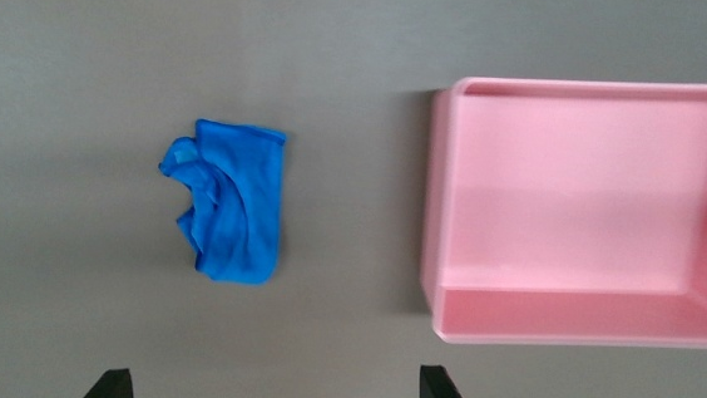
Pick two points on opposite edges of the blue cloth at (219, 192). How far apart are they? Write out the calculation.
Physical span ~ 16.3 cm
Endpoints: (214, 279), (224, 124)
Span in the image = sqrt((224 - 214)**2 + (279 - 124)**2) = 155 px
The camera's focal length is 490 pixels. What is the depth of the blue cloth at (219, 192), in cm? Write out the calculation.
Depth = focal length * physical span / span in the image = 490 * 16.3 / 155 = 51.5 cm
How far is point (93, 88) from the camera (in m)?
0.50
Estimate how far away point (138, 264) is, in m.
0.54
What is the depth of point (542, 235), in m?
0.53
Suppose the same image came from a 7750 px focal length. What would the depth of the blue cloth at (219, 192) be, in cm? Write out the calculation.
Depth = focal length * physical span / span in the image = 7750 * 16.3 / 155 = 815.0 cm
